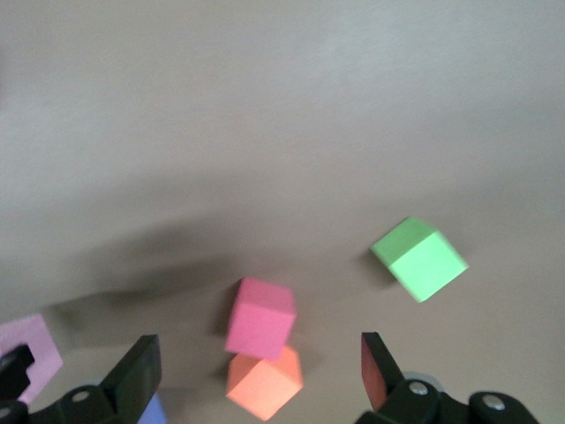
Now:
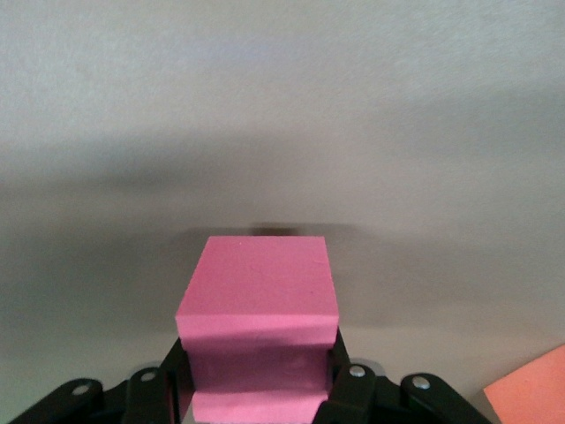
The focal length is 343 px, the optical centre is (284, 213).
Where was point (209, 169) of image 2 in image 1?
[57, 265]
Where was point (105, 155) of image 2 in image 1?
out of view
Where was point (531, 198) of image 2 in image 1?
[216, 259]
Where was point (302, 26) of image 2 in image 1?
[88, 199]
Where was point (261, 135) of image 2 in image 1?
[80, 246]
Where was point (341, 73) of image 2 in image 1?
[111, 216]
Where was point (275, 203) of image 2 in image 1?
[94, 277]
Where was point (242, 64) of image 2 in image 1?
[63, 217]
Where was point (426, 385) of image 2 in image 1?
on the gripper
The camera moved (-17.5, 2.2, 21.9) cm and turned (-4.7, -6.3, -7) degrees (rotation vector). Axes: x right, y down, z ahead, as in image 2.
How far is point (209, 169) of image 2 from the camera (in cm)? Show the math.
In image 1: (57, 265)
Lens distortion: small
With the camera's turn undone = (57, 265) rotated by (4.7, 6.3, 7) degrees = (106, 210)
Shift in x = 106 − 209 = -103 px
Pixels from centre = 106 − 284 = -178 px
Depth = (focal length × move right − pixels from centre × move ahead) / shift = (343 × (-17.5) − (-178) × 21.9) / (-103) = (-6002.5 − (-3898.2)) / (-103) = -2104.3 / (-103) = 20.4 cm
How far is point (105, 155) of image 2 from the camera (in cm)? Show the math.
In image 1: out of view, so can't triangulate
Depth ≈ 19.6 cm
